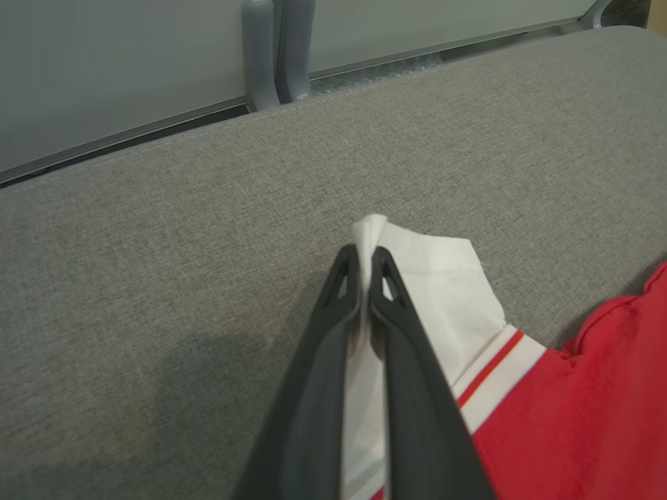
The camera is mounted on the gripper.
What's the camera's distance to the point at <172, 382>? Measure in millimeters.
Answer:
Close to 113 millimeters.
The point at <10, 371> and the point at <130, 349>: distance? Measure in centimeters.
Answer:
They're about 3.2 centimeters apart.
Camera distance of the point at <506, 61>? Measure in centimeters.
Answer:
19.6 centimeters or so.
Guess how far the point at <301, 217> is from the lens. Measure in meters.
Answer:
0.135 meters.
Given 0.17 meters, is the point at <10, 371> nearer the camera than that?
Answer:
yes
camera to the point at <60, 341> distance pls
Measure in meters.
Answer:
0.106 meters or so.
